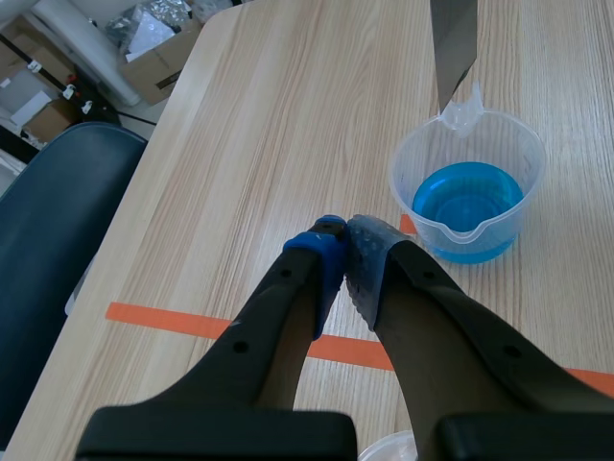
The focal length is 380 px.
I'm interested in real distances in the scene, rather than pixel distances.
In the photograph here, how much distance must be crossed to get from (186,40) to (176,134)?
167.3 cm

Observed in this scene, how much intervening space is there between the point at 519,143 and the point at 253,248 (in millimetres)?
253

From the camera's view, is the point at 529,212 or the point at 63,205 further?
the point at 63,205

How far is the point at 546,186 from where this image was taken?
302mm

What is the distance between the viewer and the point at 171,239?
44.2 cm

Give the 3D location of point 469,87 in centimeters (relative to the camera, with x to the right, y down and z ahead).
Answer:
(16.0, -15.0, 37.5)

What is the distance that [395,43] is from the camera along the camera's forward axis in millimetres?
449

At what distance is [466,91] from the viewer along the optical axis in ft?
1.230

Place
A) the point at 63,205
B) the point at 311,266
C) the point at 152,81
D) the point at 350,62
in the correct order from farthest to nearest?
the point at 152,81 → the point at 63,205 → the point at 350,62 → the point at 311,266

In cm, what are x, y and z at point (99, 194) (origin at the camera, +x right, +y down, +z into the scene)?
(-30.3, -6.2, 53.8)

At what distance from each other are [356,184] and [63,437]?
15.16 inches

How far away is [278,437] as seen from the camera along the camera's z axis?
1.71 inches

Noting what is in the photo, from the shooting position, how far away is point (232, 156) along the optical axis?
469 millimetres

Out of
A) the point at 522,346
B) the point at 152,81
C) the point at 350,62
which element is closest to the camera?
the point at 522,346

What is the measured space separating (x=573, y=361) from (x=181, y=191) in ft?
1.406

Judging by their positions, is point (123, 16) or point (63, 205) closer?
point (63, 205)

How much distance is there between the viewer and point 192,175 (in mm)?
482

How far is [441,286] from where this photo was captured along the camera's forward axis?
3.39 inches

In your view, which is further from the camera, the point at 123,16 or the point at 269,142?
the point at 123,16

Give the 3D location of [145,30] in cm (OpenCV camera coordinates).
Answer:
(-88.0, -110.5, 199.3)

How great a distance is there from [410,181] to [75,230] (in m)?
0.470

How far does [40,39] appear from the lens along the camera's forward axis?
1.944 metres

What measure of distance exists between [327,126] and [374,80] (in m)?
0.078
